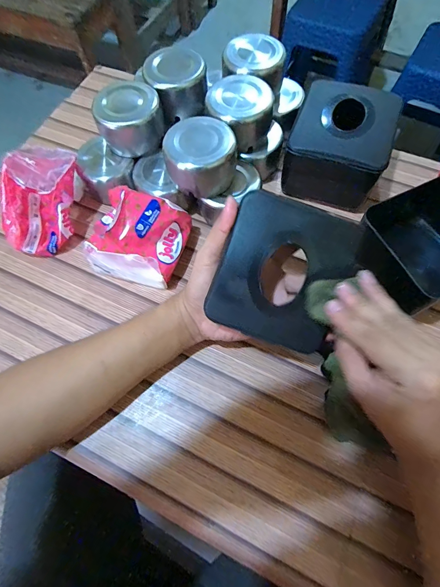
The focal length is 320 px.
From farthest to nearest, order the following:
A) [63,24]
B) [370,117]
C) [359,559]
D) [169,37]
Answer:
[169,37] > [63,24] > [370,117] > [359,559]

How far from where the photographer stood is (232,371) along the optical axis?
351 mm

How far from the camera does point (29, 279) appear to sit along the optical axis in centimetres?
40.8

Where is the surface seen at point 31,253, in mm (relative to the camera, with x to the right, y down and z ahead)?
(-242, -51, 411)

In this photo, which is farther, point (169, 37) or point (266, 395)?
point (169, 37)

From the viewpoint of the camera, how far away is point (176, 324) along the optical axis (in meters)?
0.328

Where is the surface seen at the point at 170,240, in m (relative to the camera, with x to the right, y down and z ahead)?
(-0.061, -0.064, 0.392)

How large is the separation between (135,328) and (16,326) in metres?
0.173

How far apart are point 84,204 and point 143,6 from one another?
62.66 inches

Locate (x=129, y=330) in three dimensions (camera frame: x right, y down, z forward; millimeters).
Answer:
(-90, 37, 320)

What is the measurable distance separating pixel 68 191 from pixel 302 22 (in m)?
1.238

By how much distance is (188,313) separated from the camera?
0.326 meters

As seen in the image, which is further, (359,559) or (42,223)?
(42,223)

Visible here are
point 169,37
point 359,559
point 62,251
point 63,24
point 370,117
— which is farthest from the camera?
point 169,37

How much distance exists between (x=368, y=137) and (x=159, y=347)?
332 millimetres

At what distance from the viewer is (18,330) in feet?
1.260

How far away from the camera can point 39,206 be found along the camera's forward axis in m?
0.406

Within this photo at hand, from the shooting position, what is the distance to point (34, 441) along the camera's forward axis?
281 mm

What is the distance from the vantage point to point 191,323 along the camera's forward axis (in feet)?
1.081

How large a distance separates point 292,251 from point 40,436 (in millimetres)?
290

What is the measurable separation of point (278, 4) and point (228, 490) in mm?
1514

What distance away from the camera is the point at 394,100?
36.4cm

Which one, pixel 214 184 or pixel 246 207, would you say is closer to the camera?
pixel 246 207
